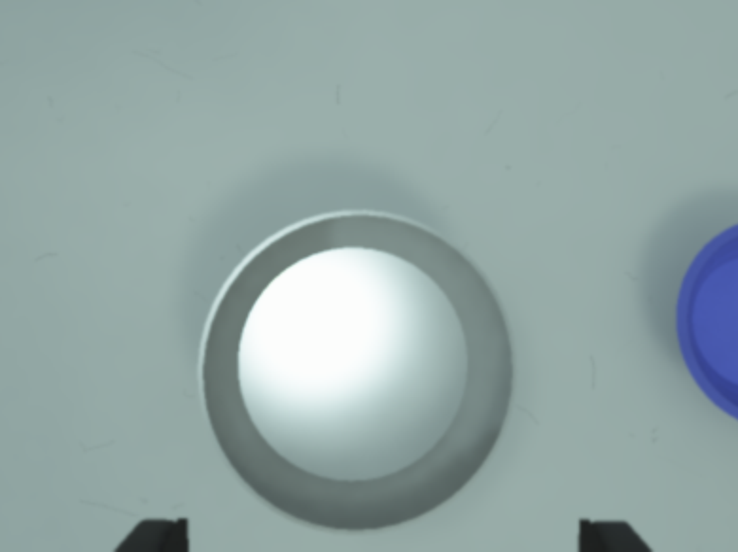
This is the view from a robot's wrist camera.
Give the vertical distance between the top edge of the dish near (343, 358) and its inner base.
0.029 metres
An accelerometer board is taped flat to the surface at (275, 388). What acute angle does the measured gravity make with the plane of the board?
90 deg
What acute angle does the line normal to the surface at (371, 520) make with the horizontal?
8 deg
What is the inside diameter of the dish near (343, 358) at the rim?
0.101 metres
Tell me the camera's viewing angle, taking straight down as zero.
5 deg
